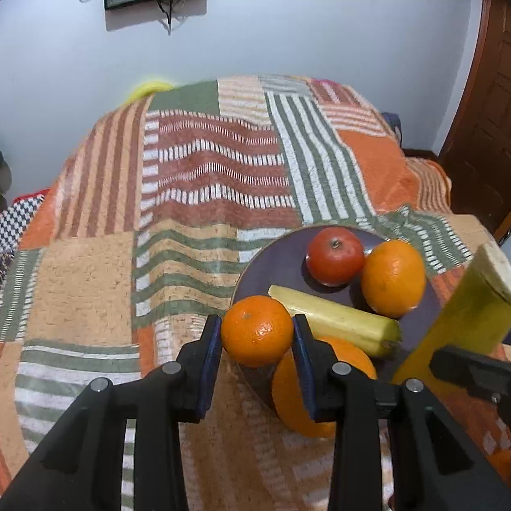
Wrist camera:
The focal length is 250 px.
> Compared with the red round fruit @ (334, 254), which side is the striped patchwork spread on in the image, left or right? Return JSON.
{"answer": "left"}
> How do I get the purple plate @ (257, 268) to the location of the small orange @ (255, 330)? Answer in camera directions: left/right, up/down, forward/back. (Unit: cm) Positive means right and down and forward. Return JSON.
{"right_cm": 0, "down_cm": 2, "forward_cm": -11}
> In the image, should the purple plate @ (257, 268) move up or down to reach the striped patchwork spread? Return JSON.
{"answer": "up"}
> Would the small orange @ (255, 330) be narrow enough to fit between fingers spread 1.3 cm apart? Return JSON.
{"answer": false}
